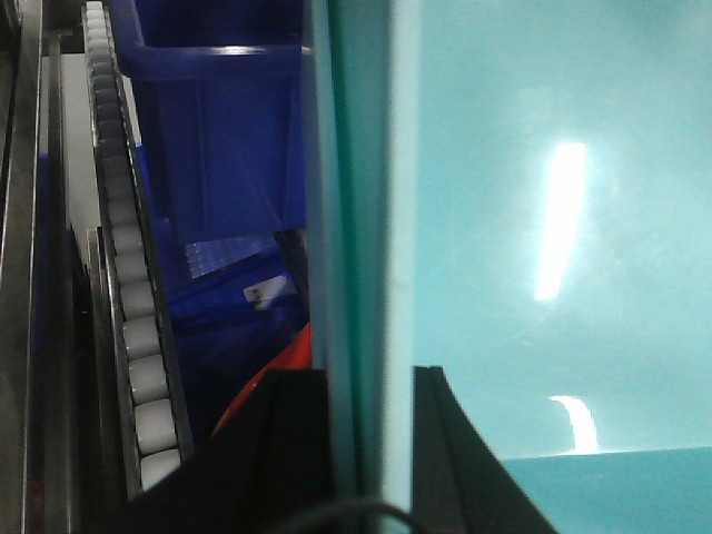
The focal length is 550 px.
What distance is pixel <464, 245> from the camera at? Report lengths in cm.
17.9 centimeters
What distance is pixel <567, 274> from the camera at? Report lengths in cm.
18.7 centimeters
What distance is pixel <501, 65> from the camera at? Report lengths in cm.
18.1 centimeters
